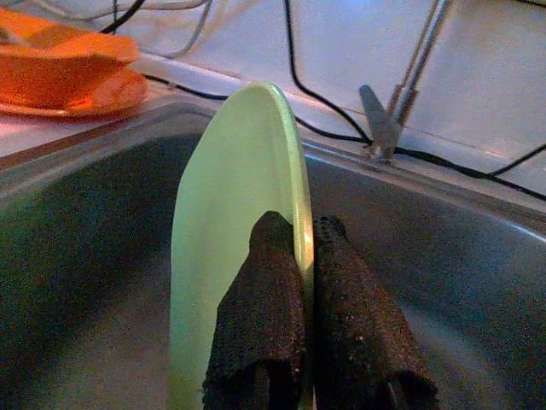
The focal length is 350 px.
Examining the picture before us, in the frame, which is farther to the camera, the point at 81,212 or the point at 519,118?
the point at 519,118

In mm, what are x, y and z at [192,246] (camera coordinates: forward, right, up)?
(224, -53, -31)

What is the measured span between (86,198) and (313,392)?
0.822ft

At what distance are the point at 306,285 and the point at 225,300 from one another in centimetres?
1.8

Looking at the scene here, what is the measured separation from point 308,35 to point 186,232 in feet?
0.992

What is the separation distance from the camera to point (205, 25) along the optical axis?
436 mm

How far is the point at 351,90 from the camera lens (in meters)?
0.427

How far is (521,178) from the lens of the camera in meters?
0.425

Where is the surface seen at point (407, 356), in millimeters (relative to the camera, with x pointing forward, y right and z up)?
(57, 22, -26)

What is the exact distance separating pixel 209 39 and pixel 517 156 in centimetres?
41.9

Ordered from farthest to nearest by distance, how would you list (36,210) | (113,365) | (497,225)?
(497,225) → (113,365) → (36,210)

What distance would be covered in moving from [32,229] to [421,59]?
1.236ft

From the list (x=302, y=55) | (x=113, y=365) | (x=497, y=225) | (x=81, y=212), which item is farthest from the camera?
(x=302, y=55)

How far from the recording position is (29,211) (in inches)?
8.49

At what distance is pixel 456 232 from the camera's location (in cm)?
37.1

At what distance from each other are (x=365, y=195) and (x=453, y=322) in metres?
0.180

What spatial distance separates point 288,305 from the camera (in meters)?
0.063

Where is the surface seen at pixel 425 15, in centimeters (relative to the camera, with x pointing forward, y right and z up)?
(37.4, 16.7, 20.2)

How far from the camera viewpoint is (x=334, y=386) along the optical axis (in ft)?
0.202

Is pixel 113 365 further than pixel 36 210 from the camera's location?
Yes

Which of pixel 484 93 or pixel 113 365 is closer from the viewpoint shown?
pixel 113 365

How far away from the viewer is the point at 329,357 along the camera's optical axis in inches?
2.48

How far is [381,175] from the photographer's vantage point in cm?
38.0
